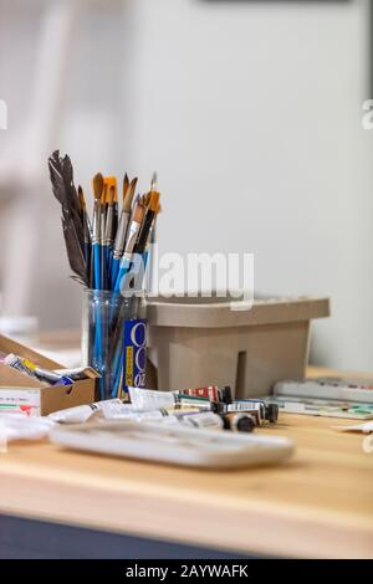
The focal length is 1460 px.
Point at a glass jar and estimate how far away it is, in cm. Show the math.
Location: (108, 336)
Edges: (106, 398), (111, 291)
Size in the image = sqrt((111 - 106)**2 + (398 - 291)**2) = 107 px
Actual size ~ 11.4 cm
Distance = focal length * actual size / size in the image = 1460 * 11.4 / 107 = 155.6 cm
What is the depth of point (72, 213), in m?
1.557
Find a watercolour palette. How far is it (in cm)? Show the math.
Location: (174, 444)
Edges: (50, 434), (291, 454)
Size in the image = sqrt((291 - 50)**2 + (454 - 434)**2) = 242 px
Actual size ~ 21.2 cm
Distance = focal length * actual size / size in the image = 1460 * 21.2 / 242 = 127.9 cm
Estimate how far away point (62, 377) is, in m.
1.512
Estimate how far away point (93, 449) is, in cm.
129.6
